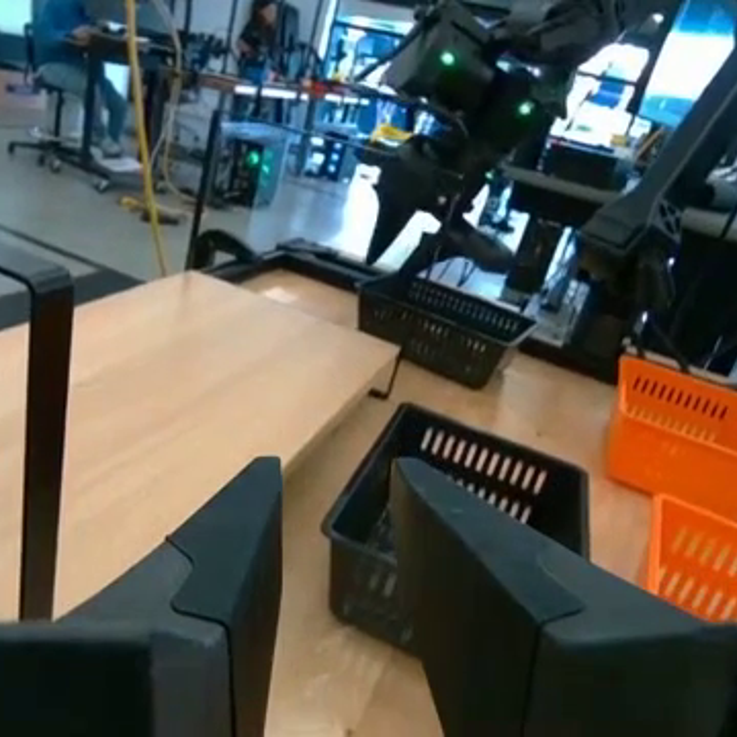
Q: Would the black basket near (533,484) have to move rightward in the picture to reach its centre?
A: no
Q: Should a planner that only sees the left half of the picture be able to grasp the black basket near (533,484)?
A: no
